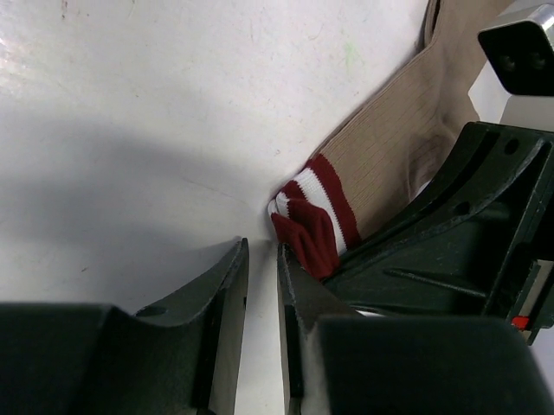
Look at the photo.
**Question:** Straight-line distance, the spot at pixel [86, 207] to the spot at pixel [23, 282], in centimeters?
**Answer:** Roughly 2.9 cm

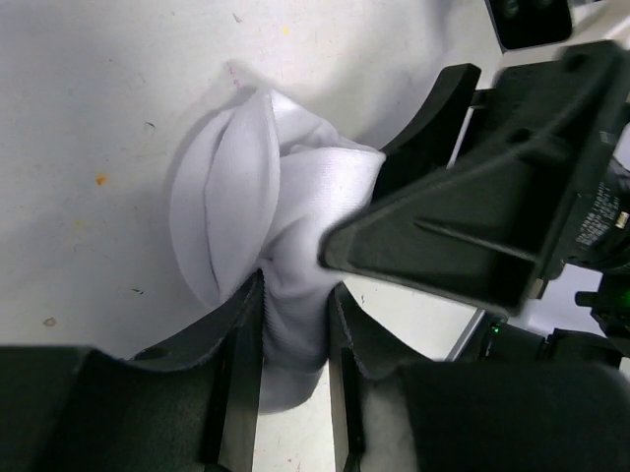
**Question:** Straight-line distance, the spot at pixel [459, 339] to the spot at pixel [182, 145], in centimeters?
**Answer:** Roughly 39.5 cm

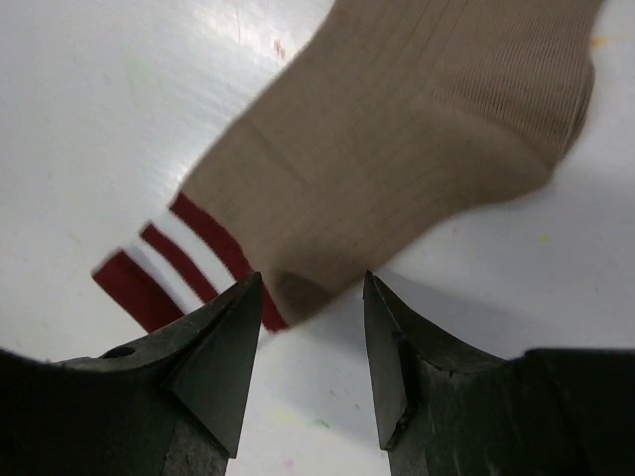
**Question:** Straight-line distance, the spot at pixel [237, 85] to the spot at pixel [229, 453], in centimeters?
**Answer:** Roughly 12.8 cm

